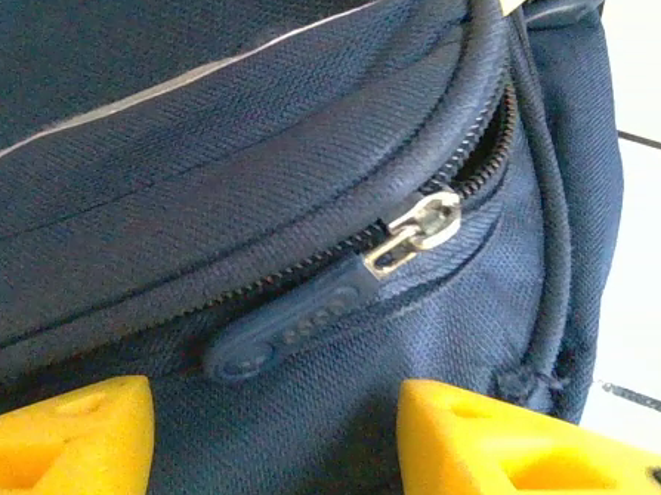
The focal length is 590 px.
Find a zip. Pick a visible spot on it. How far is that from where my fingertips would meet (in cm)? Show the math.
Where the fingertips would meet: at (273, 409), depth ≈ 9.4 cm
Zip: at (259, 340), depth ≈ 8.8 cm
Forward = object depth - fingertip depth = 8.8 - 9.4 = -0.6 cm
Right of the fingertips ≈ -0.2 cm
Down from the fingertips ≈ -1.3 cm
Distance = sqrt(forward^2 + right^2 + down^2) = sqrt((-0.6)^2 + (-0.2)^2 + (-1.3)^2) = 1.4 cm
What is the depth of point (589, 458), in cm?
6.8
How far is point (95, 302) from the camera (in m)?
0.09
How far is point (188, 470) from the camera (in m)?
0.09
